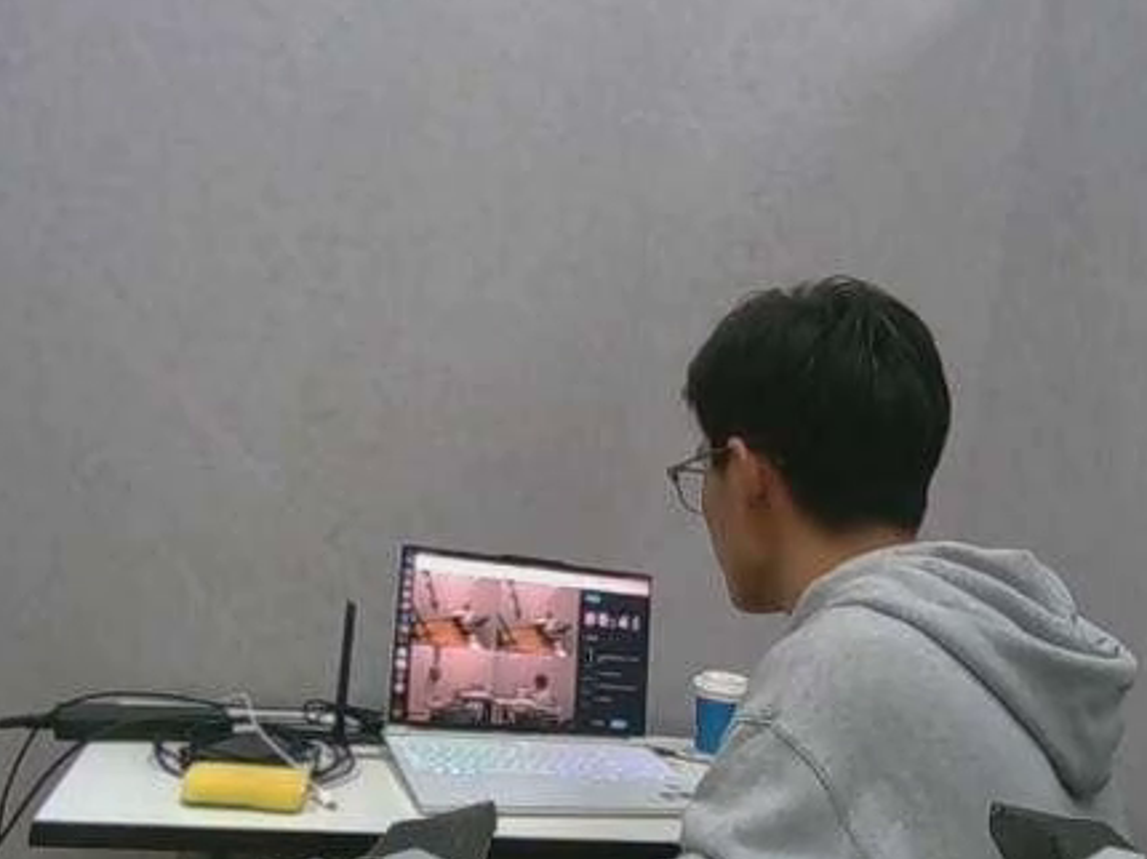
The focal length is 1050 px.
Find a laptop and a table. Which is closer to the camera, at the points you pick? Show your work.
Laptop: pixel (518, 644), depth ≈ 135.6 cm
Table: pixel (148, 796), depth ≈ 99.6 cm
Depths: 99.6 < 135.6
Closer to the camera: table
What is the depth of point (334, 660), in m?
1.47
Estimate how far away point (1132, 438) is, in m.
1.45
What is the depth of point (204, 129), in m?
1.34
